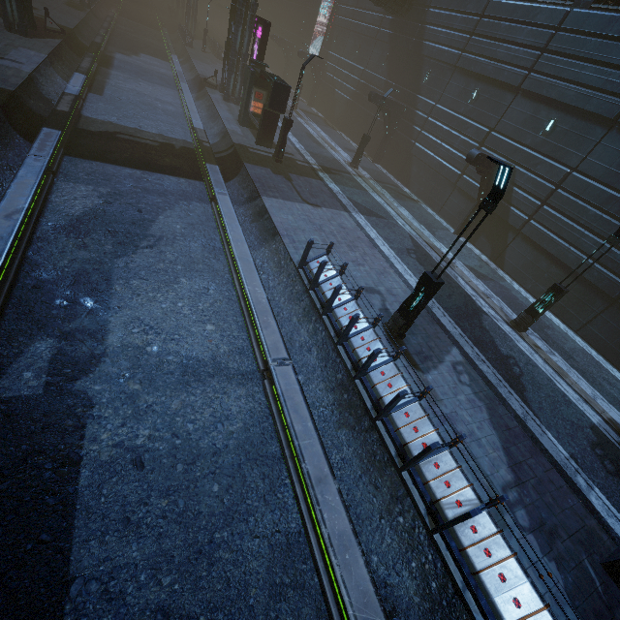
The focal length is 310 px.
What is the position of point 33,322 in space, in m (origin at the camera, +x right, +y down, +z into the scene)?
(-6.78, 0.30, 7.59)

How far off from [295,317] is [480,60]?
22.7 meters

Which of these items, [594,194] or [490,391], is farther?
[594,194]

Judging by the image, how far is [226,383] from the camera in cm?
822

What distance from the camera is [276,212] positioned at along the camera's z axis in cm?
1416

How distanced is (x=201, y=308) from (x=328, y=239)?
6.78 metres

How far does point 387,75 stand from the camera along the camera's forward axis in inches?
1117

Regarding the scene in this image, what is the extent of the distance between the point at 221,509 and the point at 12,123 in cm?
1705

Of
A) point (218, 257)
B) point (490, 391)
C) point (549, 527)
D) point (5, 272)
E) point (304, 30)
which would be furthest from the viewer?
point (304, 30)

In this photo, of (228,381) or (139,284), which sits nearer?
(228,381)

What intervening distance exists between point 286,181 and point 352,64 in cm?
2491

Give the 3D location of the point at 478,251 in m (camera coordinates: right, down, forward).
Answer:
(11.08, -3.86, 20.44)

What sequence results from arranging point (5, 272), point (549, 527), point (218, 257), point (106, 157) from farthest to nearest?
point (106, 157)
point (218, 257)
point (5, 272)
point (549, 527)

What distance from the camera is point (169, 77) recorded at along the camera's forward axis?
29703 mm

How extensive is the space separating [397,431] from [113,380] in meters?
6.78

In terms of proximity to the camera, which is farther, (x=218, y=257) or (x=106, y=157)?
(x=106, y=157)

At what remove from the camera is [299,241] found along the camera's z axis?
42.4 feet

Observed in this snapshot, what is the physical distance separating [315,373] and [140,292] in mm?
5842

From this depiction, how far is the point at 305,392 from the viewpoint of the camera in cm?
871

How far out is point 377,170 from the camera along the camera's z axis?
27.3m

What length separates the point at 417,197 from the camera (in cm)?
2525

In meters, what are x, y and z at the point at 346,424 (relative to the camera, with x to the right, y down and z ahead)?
(0.94, 2.97, 8.01)

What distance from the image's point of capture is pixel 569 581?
641 centimetres
